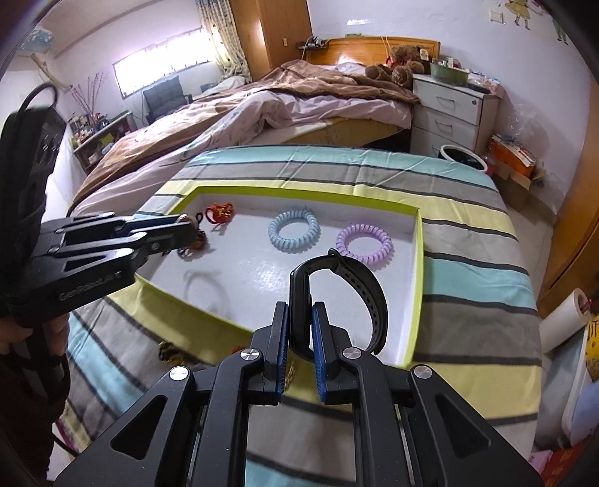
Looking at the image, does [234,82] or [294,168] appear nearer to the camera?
[294,168]

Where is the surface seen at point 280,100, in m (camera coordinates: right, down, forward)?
(-0.063, -0.569, 0.734)

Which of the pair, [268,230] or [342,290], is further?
[268,230]

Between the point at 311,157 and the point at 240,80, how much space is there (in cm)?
256.4

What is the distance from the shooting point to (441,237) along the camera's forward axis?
208 millimetres

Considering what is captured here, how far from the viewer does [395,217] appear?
0.692 feet

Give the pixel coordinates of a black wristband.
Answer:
(344, 284)

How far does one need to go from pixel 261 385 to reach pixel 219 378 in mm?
13

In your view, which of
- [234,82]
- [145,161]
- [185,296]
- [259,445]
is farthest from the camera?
[234,82]

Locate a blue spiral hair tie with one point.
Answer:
(293, 230)

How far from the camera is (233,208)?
28.6 centimetres

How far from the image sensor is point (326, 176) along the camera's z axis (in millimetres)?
310

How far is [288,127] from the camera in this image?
2.630 feet

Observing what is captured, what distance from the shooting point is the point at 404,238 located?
8.39 inches

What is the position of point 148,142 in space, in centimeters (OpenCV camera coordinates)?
(-78.3, -57.2, 92.4)

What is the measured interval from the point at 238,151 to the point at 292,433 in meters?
0.454

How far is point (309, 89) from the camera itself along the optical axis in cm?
85.7

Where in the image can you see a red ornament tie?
(220, 212)

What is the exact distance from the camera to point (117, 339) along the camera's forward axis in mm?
181

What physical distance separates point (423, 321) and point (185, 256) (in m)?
0.249
